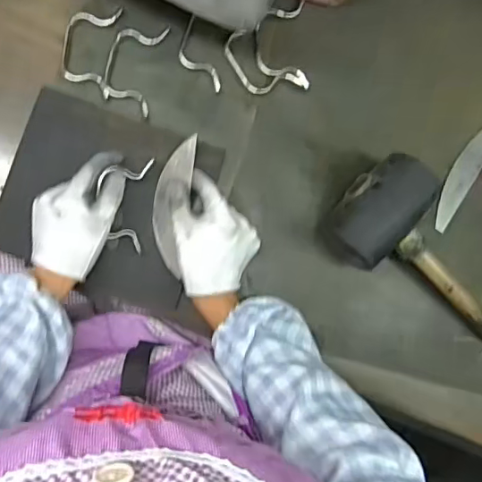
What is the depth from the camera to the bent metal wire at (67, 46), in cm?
55.6
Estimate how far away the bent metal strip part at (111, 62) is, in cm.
55.7
